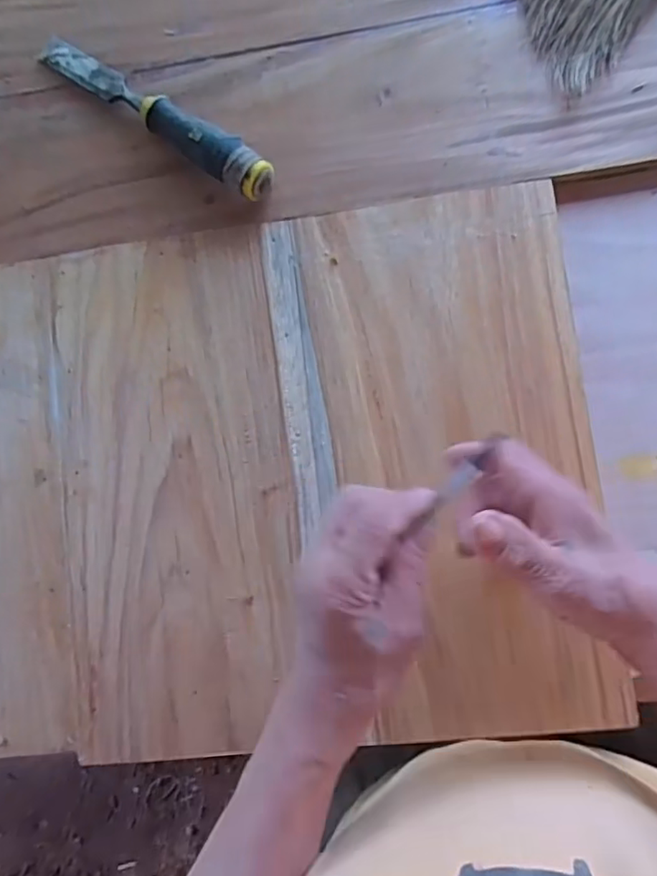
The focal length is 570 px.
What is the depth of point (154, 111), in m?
0.460
